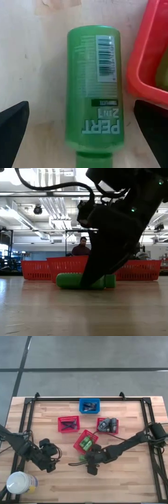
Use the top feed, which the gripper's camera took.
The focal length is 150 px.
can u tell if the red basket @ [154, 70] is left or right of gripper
Should be right.
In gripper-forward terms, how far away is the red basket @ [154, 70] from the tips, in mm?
Approximately 12 mm.
